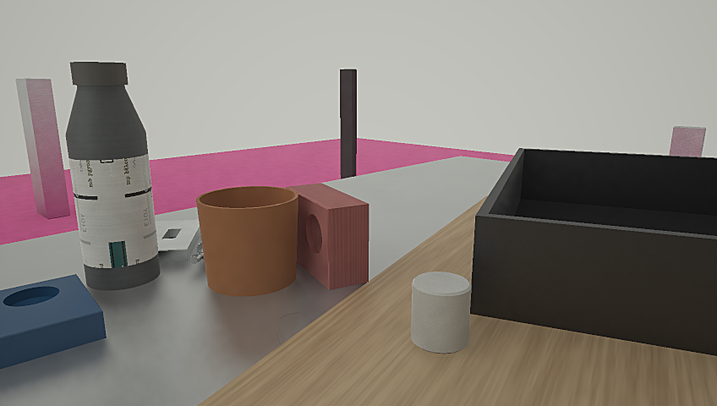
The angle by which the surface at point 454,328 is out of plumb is 0 deg.
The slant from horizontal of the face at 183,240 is 0 deg.
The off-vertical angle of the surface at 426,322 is 0 deg.
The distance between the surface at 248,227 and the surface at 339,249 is 2.2 inches.
